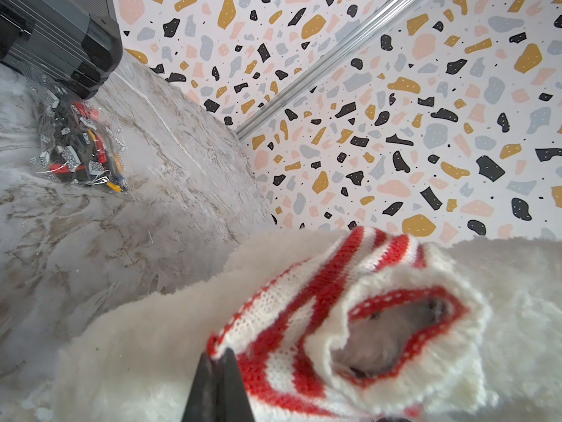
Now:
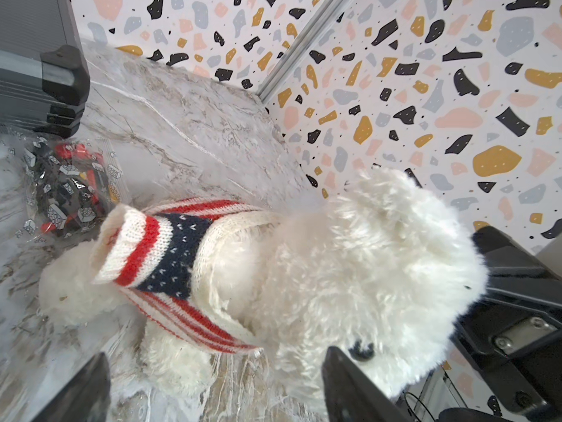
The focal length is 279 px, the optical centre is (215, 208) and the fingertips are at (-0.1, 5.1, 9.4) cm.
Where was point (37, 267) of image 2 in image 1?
[37, 204]
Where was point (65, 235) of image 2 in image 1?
[71, 181]
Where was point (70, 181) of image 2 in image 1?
[88, 132]
